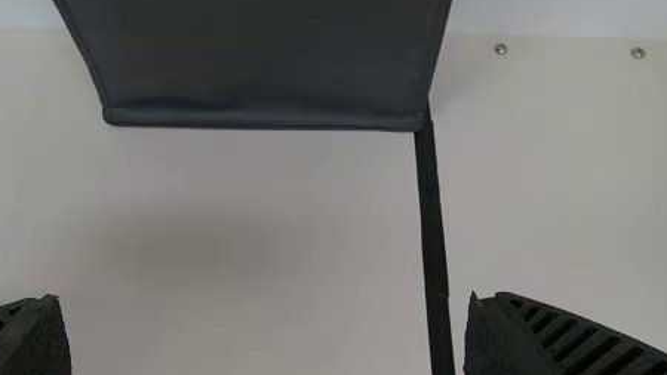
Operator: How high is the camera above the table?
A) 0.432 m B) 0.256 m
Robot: A
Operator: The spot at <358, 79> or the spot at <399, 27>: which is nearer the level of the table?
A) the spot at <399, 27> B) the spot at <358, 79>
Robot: B
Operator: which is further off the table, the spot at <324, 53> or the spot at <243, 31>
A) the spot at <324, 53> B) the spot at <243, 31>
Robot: B
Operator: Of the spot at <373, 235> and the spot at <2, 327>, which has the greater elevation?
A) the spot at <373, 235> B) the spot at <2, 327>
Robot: B
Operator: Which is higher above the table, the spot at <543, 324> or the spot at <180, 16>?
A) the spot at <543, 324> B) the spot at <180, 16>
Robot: A
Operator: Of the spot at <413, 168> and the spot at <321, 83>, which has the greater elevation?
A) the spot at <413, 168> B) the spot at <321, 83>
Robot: B
